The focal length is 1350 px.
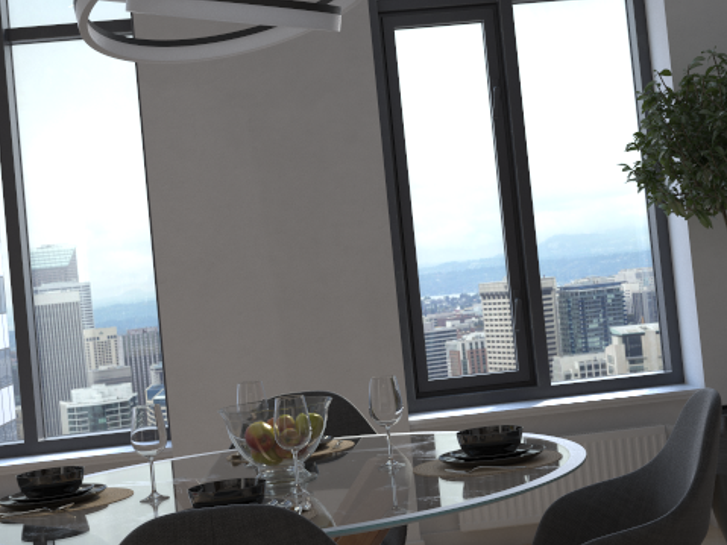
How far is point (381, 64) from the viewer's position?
613cm

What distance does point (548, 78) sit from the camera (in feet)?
20.6

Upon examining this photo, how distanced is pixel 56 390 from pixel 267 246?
125 centimetres

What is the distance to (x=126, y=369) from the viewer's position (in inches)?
245

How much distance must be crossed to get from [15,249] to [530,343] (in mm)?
2357

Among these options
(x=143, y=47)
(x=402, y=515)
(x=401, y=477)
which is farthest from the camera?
(x=143, y=47)

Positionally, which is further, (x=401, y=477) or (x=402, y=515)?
(x=401, y=477)

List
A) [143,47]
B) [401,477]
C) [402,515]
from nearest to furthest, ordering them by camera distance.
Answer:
[402,515] < [401,477] < [143,47]

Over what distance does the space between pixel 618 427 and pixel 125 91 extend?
2704 millimetres

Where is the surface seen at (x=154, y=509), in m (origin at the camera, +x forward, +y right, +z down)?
(3.08, -0.47, 0.53)

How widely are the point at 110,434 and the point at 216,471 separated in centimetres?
261

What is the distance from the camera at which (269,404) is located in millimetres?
3441

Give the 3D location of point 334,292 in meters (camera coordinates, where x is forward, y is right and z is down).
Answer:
(5.78, -0.12, 0.08)

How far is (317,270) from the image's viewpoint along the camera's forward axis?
578 centimetres

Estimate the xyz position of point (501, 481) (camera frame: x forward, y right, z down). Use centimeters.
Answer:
(293, 30, 45)

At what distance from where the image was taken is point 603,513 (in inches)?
136

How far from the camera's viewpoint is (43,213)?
6.22m

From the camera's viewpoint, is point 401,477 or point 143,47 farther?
point 143,47

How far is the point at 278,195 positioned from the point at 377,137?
489 mm

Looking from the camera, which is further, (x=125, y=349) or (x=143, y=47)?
(x=125, y=349)

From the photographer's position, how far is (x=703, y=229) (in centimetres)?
581

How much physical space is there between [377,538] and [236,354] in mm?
2756

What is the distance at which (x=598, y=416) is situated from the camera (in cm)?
595
